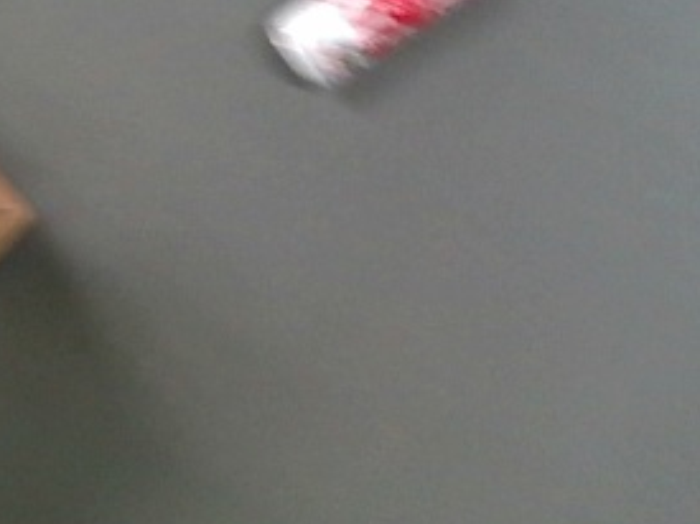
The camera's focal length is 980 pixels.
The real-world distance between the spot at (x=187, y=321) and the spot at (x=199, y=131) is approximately 13.7 cm.
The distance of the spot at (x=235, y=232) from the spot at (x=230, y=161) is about 5.0 cm.
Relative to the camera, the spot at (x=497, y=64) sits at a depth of 63.5 cm.
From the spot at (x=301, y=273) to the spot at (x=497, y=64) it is 19.1 cm.
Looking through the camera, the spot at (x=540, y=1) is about 62.4 cm away.
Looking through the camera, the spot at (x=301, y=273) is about 68.1 cm away.
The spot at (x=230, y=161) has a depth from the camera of 67.2 cm.
